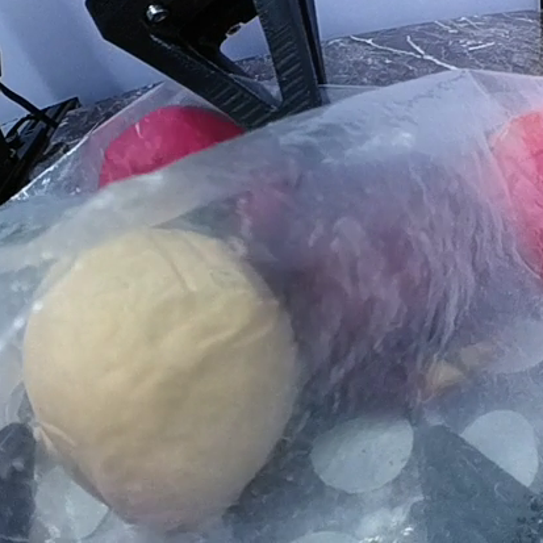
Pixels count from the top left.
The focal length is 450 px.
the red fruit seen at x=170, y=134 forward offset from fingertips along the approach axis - 8.7cm.
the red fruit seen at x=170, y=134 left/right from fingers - Left 2.0cm.
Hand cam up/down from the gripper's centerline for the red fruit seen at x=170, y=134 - Up.
